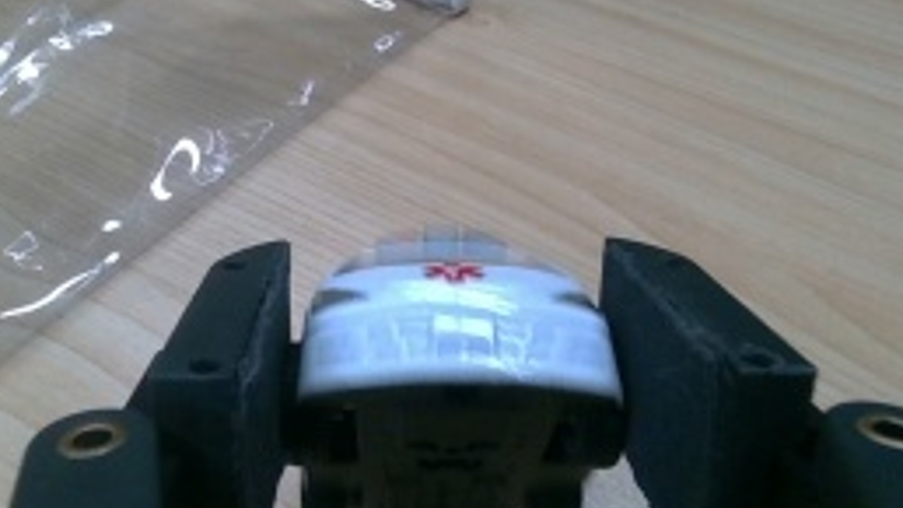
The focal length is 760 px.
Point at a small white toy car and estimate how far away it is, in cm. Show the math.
Position in the image: (460, 387)
Edge pixels: (299, 374), (614, 374)
Size in the image = 614 - 299 = 315 px
True size ≈ 3.7 cm
Distance from the camera = focal length × true size / size in the image = 760 × 3.7 / 315 = 8.9 cm
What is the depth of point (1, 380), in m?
0.172
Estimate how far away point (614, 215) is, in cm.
21.4
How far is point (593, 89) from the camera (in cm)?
25.4
